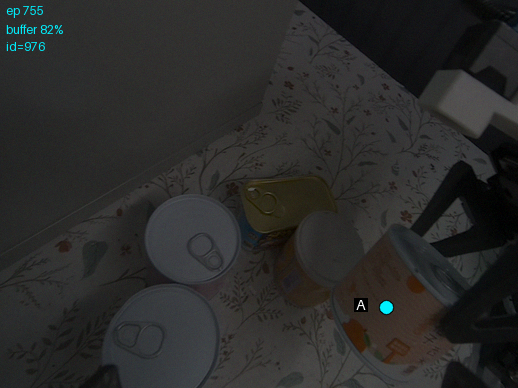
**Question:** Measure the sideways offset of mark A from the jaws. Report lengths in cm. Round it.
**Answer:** It comes to 6 cm to the right.

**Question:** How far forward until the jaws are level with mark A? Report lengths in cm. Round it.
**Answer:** Around 8 cm to go.

